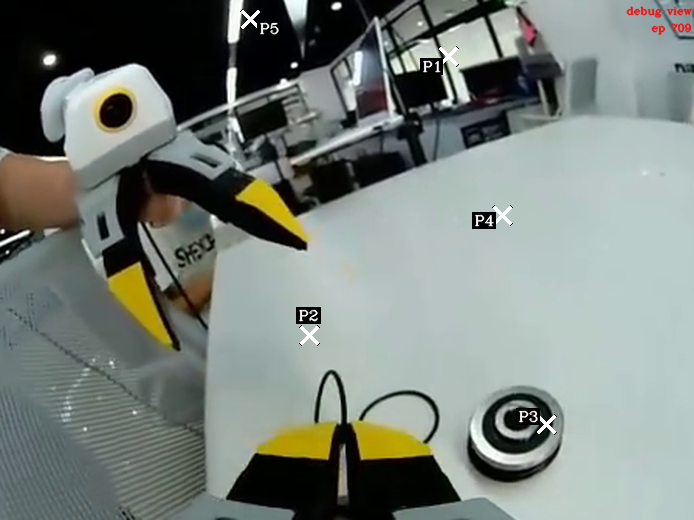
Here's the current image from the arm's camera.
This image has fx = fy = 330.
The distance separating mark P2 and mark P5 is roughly 3.639 metres.
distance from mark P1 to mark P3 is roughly 3.907 metres
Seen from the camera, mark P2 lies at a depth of 0.253 metres.
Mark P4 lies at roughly 0.334 metres from the camera.
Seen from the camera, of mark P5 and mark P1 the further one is mark P1.
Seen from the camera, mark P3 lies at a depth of 0.103 metres.
